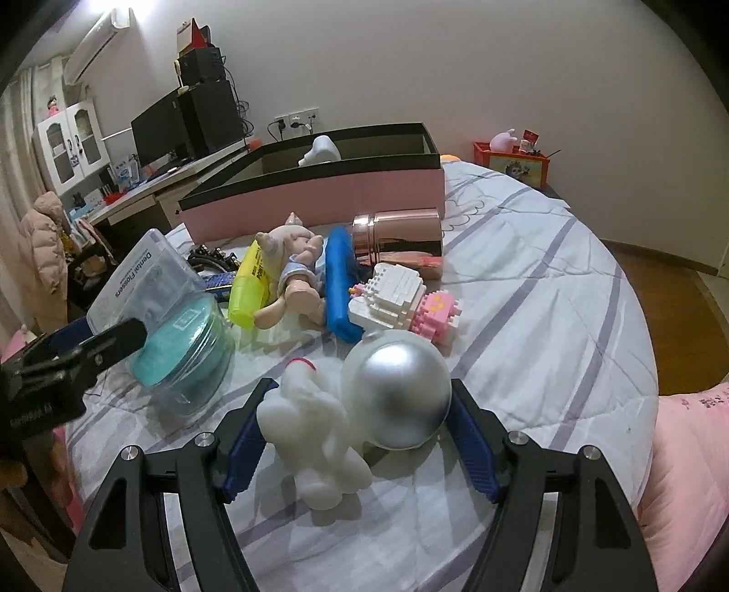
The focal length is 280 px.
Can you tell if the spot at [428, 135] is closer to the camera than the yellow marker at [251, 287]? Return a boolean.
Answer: false
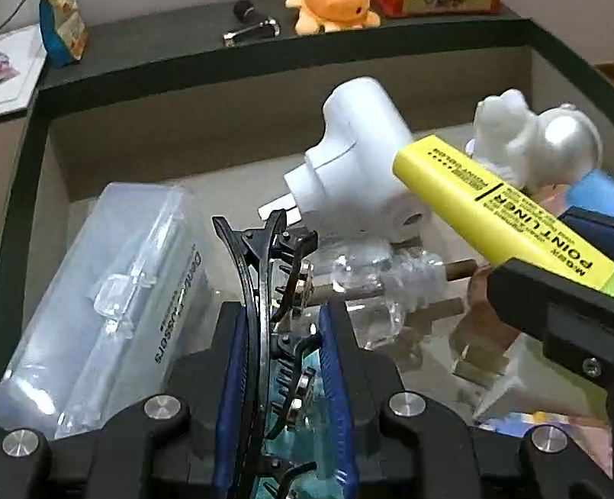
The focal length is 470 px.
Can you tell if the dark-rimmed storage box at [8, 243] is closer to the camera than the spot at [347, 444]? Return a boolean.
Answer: false
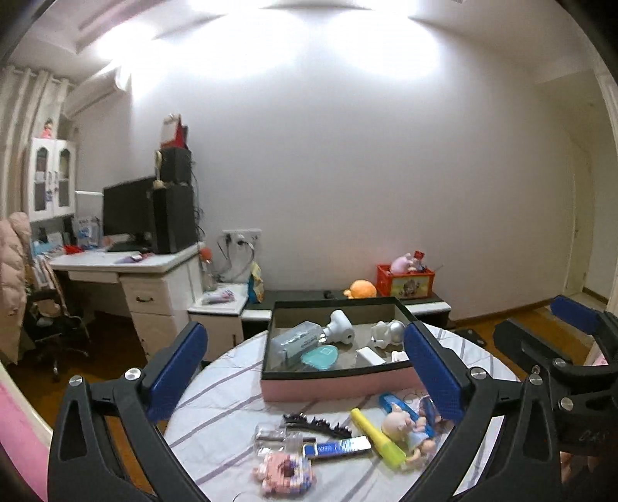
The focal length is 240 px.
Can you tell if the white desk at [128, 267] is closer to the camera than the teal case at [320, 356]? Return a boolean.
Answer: false
